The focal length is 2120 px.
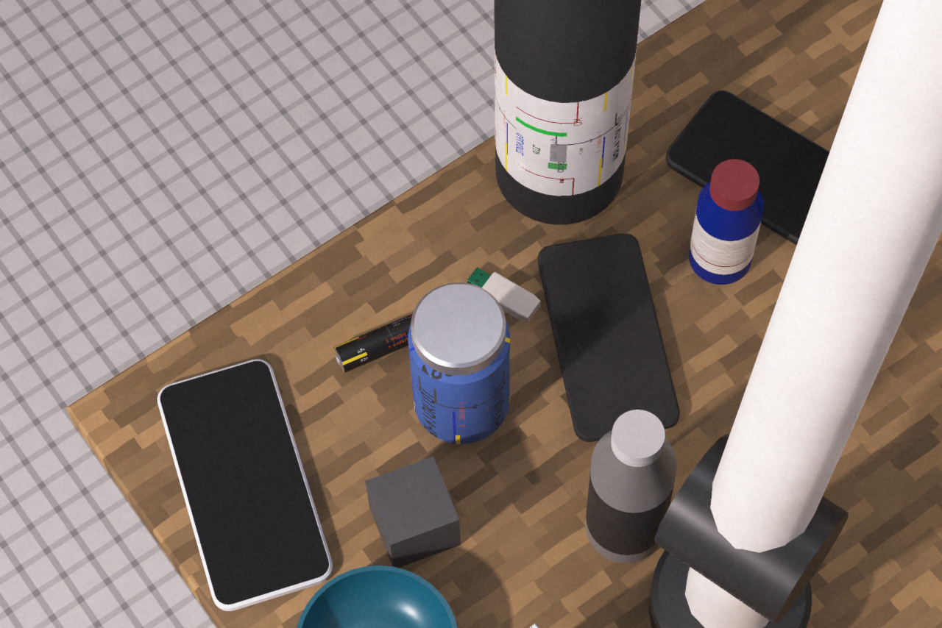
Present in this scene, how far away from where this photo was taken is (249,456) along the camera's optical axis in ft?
4.42

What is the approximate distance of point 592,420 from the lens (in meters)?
1.36

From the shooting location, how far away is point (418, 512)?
50.80 inches

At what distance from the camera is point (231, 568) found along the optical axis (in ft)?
4.31

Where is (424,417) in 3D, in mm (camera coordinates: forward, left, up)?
(1341, 30, -65)

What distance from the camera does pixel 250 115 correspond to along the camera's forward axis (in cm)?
255.2

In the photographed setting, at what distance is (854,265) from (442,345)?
0.39 m

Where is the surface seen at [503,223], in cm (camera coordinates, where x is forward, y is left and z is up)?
(142.9, -2.2, 6.1)

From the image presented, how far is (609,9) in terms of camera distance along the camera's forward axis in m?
1.22

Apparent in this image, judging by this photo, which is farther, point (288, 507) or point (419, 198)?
point (419, 198)

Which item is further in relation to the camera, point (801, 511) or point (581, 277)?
point (581, 277)

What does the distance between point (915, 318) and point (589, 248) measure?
0.22 meters

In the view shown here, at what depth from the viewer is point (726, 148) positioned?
1.44 meters

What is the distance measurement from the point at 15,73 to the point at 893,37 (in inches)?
75.70

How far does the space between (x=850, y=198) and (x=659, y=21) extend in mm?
1748

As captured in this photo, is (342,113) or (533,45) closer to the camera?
(533,45)

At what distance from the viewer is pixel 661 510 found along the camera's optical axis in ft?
4.13
